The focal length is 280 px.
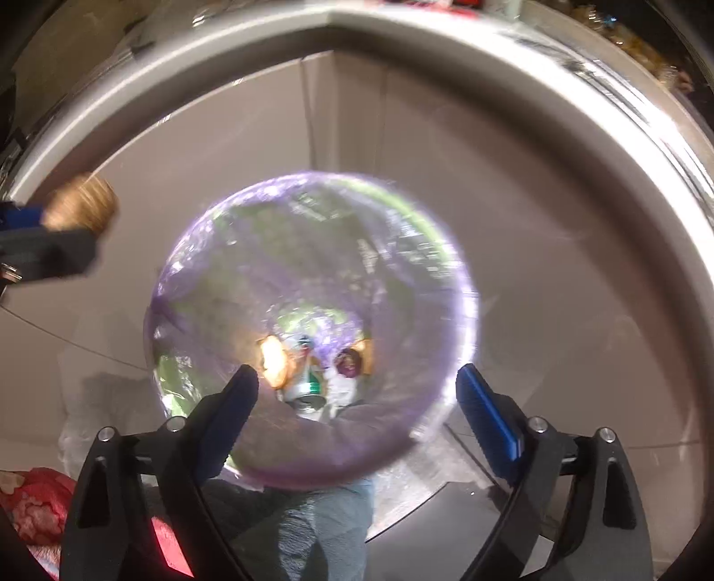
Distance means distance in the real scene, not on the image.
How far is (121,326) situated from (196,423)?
14.10 inches

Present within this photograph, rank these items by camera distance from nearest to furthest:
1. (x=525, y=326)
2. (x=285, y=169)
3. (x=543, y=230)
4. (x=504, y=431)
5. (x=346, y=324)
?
(x=504, y=431)
(x=543, y=230)
(x=525, y=326)
(x=285, y=169)
(x=346, y=324)

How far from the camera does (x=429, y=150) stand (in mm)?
212

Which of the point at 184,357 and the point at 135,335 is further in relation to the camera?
the point at 135,335

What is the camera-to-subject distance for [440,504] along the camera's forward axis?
0.641m

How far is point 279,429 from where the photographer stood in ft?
0.693

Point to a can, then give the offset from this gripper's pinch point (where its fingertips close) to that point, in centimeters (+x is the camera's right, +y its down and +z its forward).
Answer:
[308,389], offset (-6.5, 9.0, 21.9)

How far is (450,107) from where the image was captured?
6.41 inches

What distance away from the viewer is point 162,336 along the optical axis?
0.186m

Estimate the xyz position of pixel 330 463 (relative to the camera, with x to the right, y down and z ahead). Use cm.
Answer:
(-1.7, 11.2, 15.7)

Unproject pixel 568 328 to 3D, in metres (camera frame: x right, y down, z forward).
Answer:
(0.180, 0.029, 0.181)

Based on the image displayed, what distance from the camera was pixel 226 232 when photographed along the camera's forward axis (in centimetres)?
24.0

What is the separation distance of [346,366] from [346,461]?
257 millimetres

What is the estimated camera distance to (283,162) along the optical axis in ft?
0.988

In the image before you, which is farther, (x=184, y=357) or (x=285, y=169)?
(x=285, y=169)

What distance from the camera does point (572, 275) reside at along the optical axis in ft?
0.513

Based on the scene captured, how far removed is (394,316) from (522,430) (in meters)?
0.219

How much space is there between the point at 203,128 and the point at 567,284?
342mm
